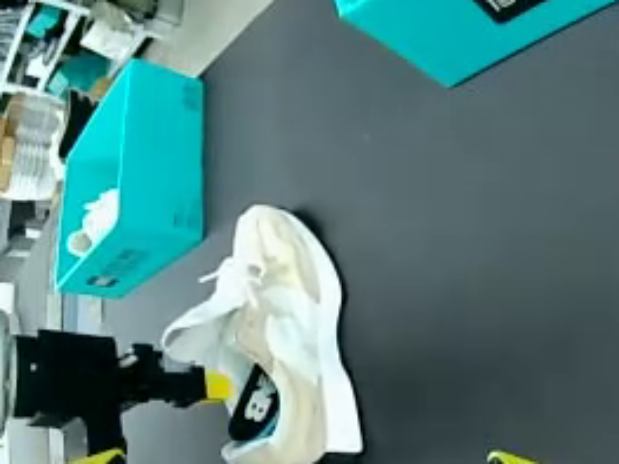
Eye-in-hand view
Query: Is pixel 43,462 farther from the camera than pixel 584,307?
Result: yes
Query: Out of pixel 295,411 and pixel 177,88, which one is the farther away? Tell me briefly.
Result: pixel 177,88
Query: Checking: how far is pixel 556,168 from my camera right now (millimeters)? Tell me briefly.
Result: 341 mm or so.
Query: Any idea how far pixel 231,295 is from pixel 556,168 (millimeters)? Tell me briefly.
Result: Looks like 297 mm.
